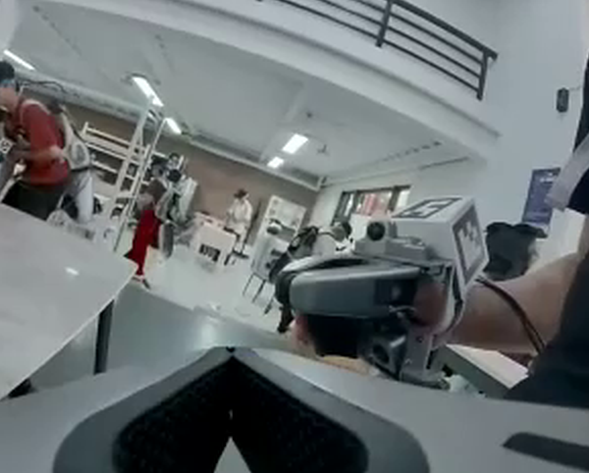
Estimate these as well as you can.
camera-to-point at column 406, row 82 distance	2.59 meters
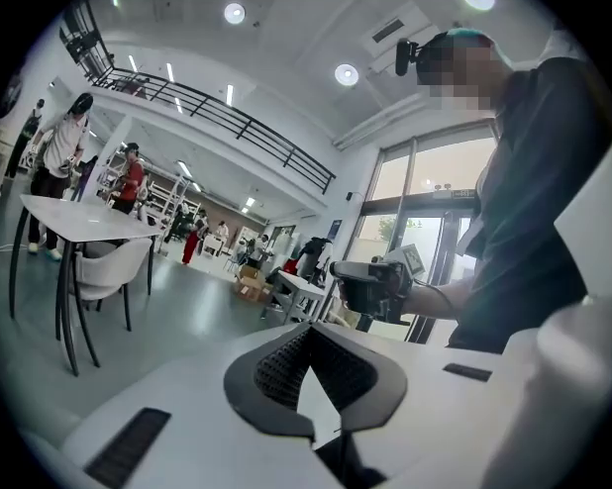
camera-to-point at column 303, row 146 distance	3.71 meters
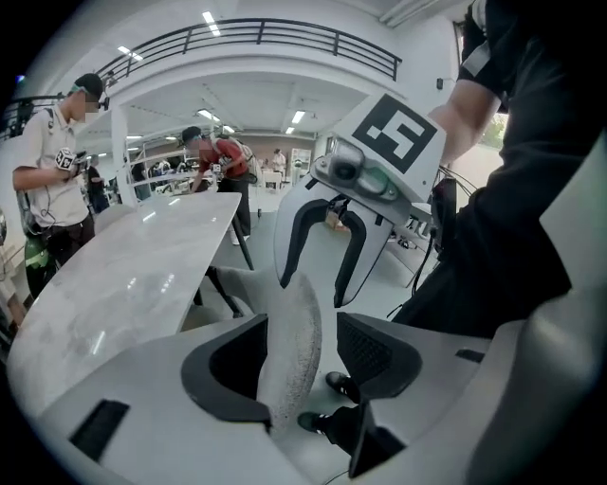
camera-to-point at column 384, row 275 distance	1.44 meters
